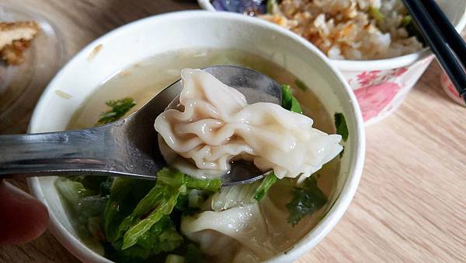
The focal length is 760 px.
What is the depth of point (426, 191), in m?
0.306
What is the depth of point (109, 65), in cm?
29.1
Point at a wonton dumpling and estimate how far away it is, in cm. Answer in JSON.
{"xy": [238, 133], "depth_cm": 24.6}
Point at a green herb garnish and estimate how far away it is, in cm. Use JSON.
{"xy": [305, 201], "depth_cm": 26.9}
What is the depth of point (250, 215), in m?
0.261
